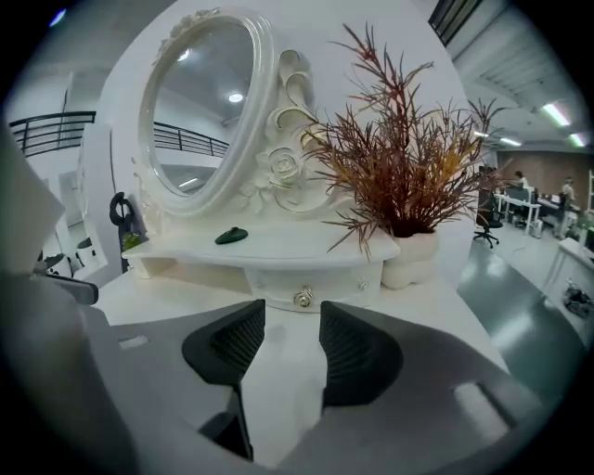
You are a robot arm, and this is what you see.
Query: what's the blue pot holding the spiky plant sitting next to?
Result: the pot's white, and it's by the vanity
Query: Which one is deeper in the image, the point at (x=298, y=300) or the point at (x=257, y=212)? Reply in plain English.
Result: From the camera's viewpoint, the farther of the point at (x=257, y=212) and the point at (x=298, y=300) is the point at (x=257, y=212).
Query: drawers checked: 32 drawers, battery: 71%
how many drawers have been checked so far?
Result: 32 drawers have been checked so far.
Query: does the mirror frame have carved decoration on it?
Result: yes, there's carved decoration on the frame.
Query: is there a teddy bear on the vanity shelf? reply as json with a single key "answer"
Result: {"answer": "no"}
